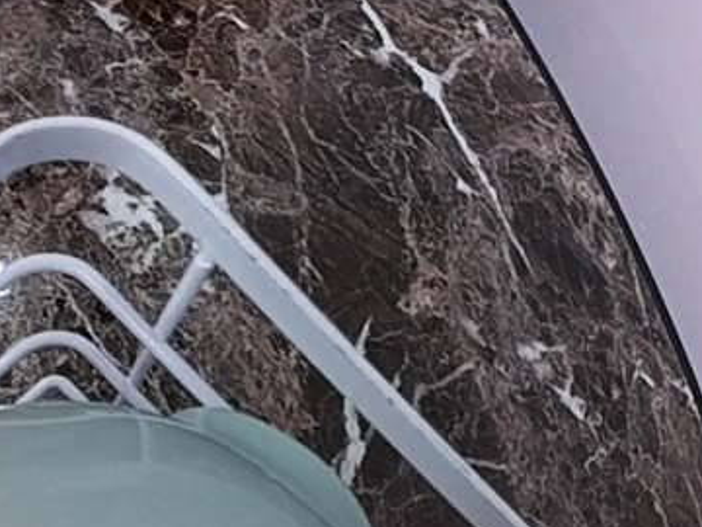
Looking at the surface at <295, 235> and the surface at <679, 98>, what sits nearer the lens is the surface at <295, 235>.
